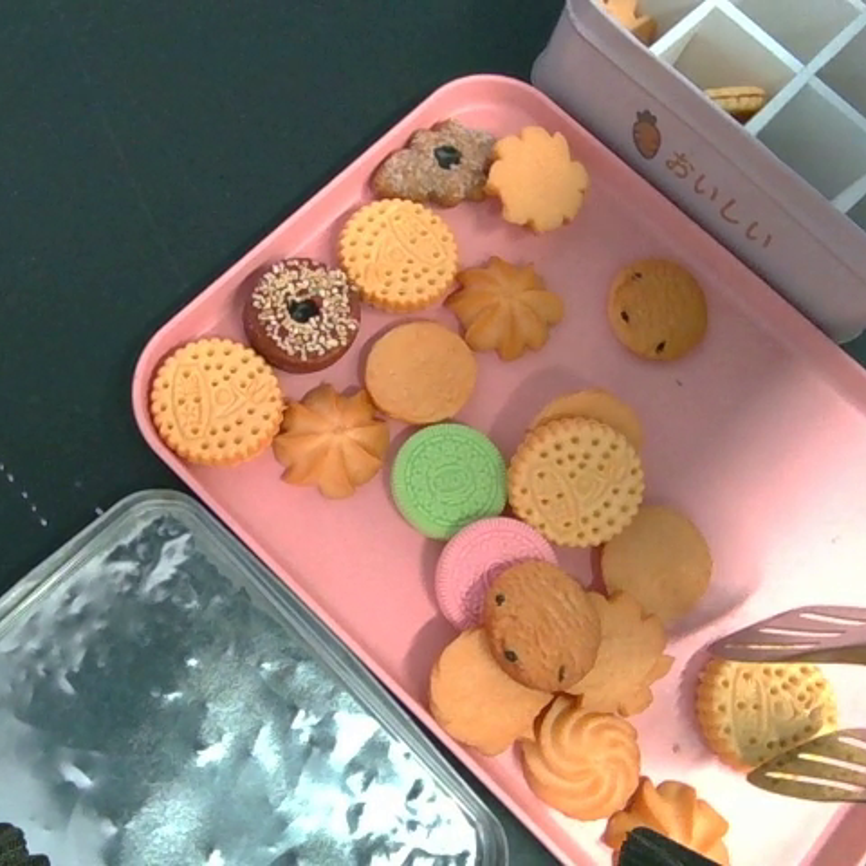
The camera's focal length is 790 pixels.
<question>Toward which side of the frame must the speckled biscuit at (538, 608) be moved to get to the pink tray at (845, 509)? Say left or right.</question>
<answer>right</answer>
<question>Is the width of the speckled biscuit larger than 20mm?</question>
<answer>yep</answer>
